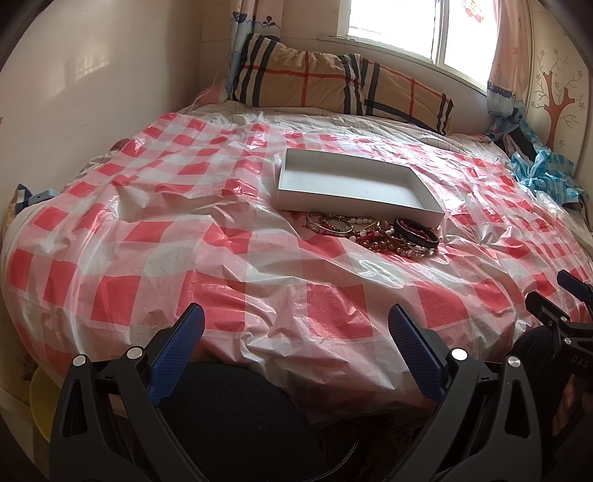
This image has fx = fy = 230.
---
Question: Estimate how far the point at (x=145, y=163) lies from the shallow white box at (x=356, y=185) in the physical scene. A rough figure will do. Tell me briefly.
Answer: Approximately 465 mm.

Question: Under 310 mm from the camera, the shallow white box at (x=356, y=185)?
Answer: no

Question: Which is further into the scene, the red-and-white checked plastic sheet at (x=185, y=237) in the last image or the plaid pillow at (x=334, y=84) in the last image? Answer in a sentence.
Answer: My answer is the plaid pillow.

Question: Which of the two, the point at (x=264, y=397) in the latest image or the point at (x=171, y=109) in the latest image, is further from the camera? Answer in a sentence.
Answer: The point at (x=171, y=109) in the latest image is farther.

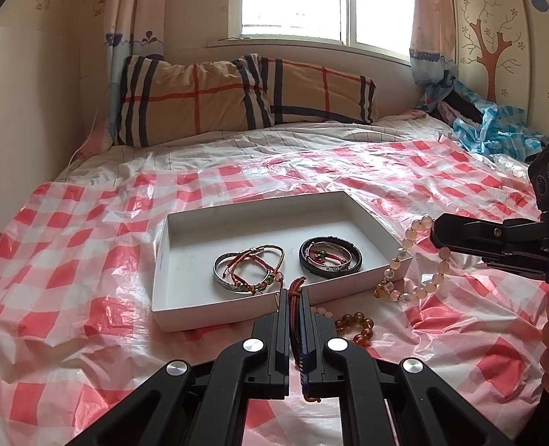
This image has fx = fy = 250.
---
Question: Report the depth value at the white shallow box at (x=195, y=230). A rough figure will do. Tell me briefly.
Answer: Roughly 356 mm.

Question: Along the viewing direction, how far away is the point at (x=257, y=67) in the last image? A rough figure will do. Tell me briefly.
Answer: 905 mm from the camera.

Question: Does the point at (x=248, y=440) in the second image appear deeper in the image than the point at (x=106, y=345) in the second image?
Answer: no

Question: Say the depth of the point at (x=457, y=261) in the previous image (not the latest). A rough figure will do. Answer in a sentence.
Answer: It's 265 mm away.

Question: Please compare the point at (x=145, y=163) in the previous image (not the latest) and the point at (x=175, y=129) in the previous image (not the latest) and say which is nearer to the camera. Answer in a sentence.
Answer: I'd say the point at (x=145, y=163) in the previous image (not the latest).

